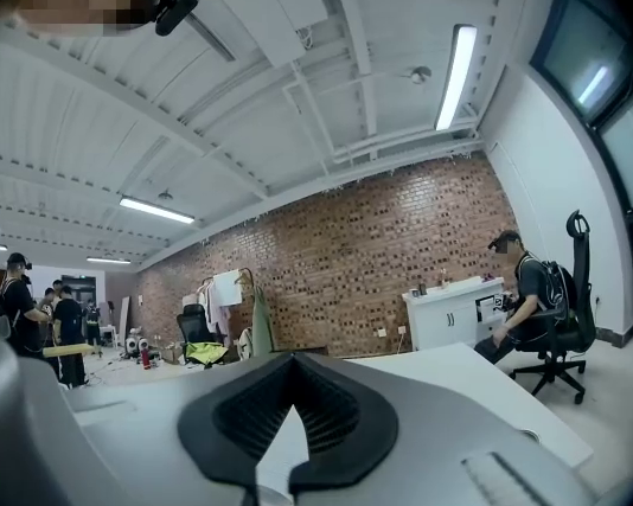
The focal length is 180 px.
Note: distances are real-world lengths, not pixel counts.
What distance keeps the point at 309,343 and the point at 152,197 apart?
3.215 metres

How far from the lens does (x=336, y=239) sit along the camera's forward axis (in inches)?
91.89

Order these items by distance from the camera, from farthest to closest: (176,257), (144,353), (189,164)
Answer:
1. (176,257)
2. (144,353)
3. (189,164)

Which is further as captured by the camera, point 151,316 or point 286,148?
point 151,316

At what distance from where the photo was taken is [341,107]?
164.9cm

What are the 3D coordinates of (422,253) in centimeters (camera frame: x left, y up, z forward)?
(-125.9, 1.2, 199.8)

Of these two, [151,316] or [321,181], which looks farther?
[151,316]

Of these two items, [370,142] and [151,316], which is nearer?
[370,142]

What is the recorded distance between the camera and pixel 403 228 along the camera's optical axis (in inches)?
82.86

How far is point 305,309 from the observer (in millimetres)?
2319

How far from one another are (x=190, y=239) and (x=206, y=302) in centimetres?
188.4

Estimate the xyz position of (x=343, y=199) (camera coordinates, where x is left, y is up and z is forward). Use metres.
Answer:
(-0.364, 0.719, 2.384)

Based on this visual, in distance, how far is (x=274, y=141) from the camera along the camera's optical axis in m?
1.919

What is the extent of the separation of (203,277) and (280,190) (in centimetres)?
215.8

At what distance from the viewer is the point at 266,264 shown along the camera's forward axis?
2.591 metres

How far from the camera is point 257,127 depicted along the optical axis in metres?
1.663

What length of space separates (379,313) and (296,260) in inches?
50.36

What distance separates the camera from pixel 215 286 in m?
2.280

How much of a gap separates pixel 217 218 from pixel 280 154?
69.90 inches

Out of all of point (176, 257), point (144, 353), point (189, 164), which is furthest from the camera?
point (176, 257)

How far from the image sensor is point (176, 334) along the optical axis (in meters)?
3.062

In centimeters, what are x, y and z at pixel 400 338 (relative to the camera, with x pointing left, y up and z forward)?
(-101.8, -99.8, 192.8)

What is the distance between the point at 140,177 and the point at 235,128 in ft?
4.793
